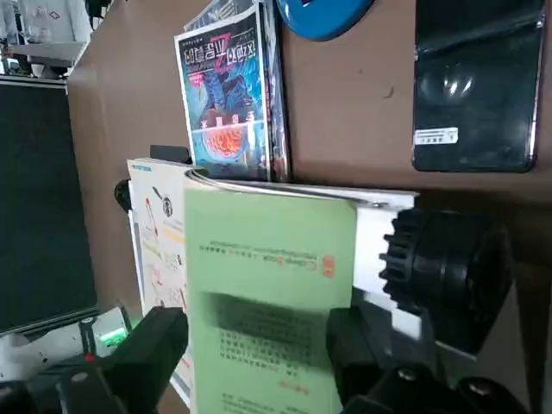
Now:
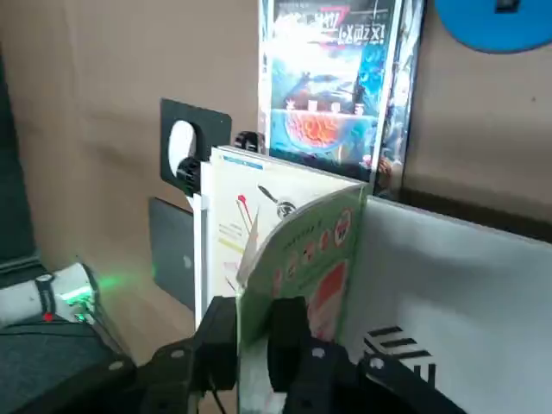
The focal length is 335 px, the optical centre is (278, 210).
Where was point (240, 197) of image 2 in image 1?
[146, 201]
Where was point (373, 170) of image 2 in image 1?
[268, 168]
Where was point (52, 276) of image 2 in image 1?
[93, 318]
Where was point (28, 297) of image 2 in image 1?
[72, 336]
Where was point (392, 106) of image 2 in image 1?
[272, 107]
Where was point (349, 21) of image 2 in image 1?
[232, 44]
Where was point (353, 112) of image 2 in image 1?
[247, 120]
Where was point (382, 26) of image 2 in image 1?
[252, 41]
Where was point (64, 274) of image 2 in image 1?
[103, 317]
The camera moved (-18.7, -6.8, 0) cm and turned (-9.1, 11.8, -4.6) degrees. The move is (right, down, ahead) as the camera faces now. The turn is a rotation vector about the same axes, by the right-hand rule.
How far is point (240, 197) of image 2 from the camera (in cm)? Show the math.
Match in image 1: (146, 201)
Lens distortion: small
Corrected for the turn = (146, 201) rotated by (9.1, -11.8, 4.6) degrees = (58, 128)
Shift in x = 58 - 240 = -182 px
Pixels from centre = 58 - 278 = -220 px
Depth = (focal length * move right - pixels from centre * move ahead) / shift = (335 * (-18.7) - (-220) * 0) / (-182) = (-6264.5 - 0) / (-182) = -6264.5 / (-182) = 34.4 cm
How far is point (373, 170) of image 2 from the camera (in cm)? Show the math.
Match in image 1: (268, 168)
Lens distortion: small
Corrected for the turn = (268, 168) rotated by (9.1, -11.8, 4.6) degrees = (202, 107)
Shift in x = 202 - 373 = -171 px
Pixels from centre = 202 - 278 = -76 px
Depth = (focal length * move right - pixels from centre * move ahead) / shift = (335 * (-18.7) - (-76) * 0) / (-171) = (-6264.5 - 0) / (-171) = -6264.5 / (-171) = 36.6 cm
